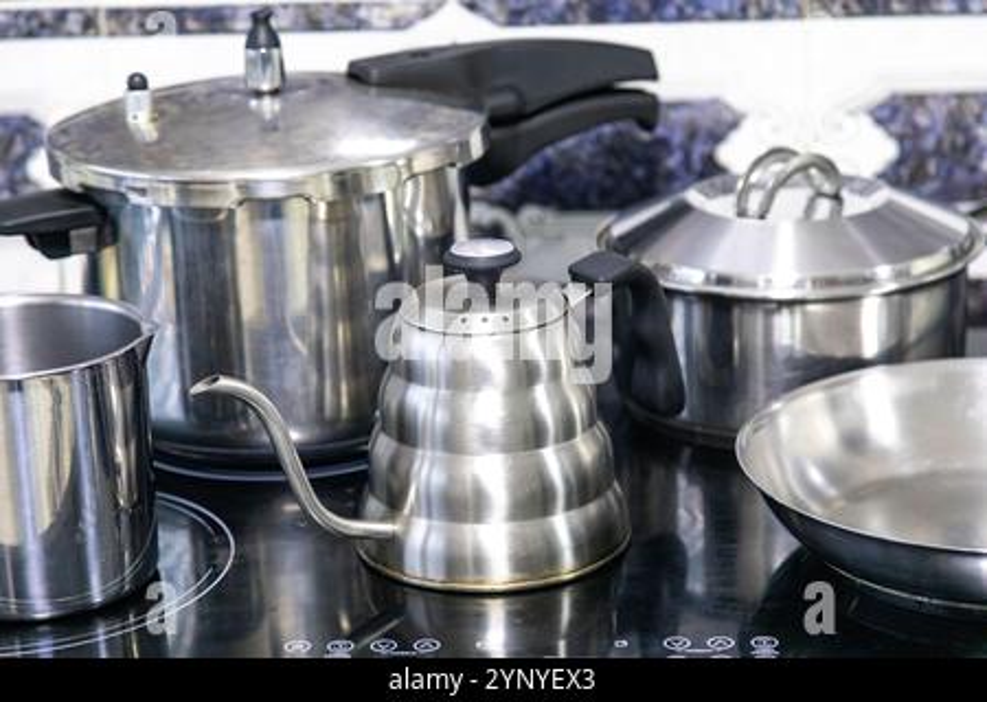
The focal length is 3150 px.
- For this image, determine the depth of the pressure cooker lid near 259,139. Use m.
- ~1.74 metres.
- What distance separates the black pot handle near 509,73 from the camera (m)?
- ~1.92 metres.
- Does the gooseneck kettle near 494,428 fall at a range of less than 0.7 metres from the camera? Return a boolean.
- False
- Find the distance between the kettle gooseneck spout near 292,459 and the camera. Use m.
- ~1.65 metres.
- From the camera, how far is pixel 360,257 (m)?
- ~1.75 metres.
